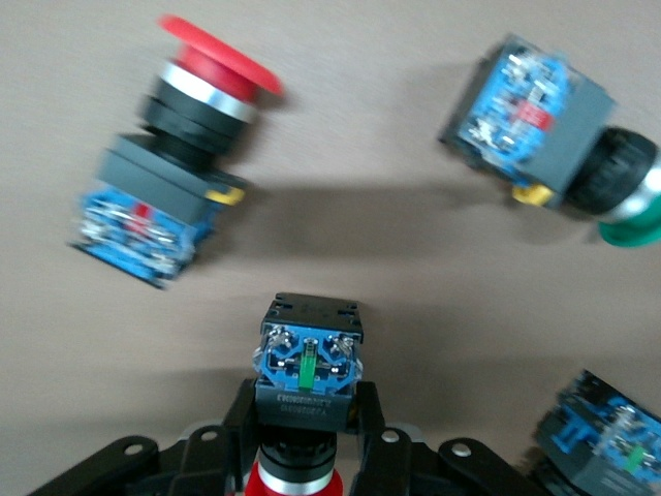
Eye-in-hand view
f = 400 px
Operator: depth from camera for the surface at (221, 123)
Robot: 0.122 metres
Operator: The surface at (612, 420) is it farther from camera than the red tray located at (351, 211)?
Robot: There isn't a red tray in this view.
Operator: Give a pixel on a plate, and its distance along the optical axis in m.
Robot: I can't tell, because I don't see any plate.
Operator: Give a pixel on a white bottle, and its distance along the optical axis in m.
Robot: I don't see the white bottle anywhere in the frame.
Operator: whats closer to the camera the surface at (27, 347) or the surface at (169, 22)
Robot: The surface at (169, 22)
